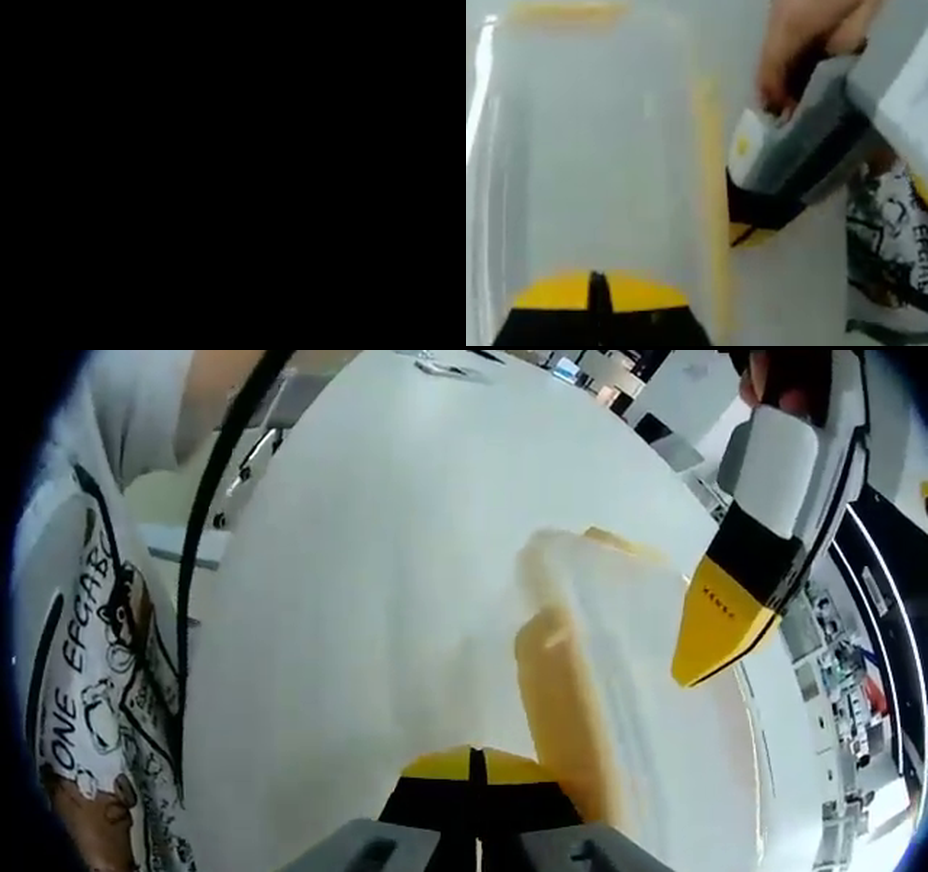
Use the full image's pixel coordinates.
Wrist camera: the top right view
est. distance pixel (x=724, y=83) to the box located at (x=564, y=168) (cm) = 13.2
the box located at (x=564, y=168) camera distance (cm) = 19.9
closest to lens, pixel (x=548, y=232) or pixel (x=822, y=106) = pixel (x=822, y=106)
pixel (x=492, y=244) observed depth (cm) = 17.6
deeper object, pixel (x=526, y=123) vs pixel (x=795, y=99) = pixel (x=526, y=123)
measured depth of pixel (x=724, y=83) (cm) = 24.7
pixel (x=591, y=249) depth (cm) = 19.5
distance pixel (x=548, y=232) to pixel (x=591, y=249) (cm) = 2.9
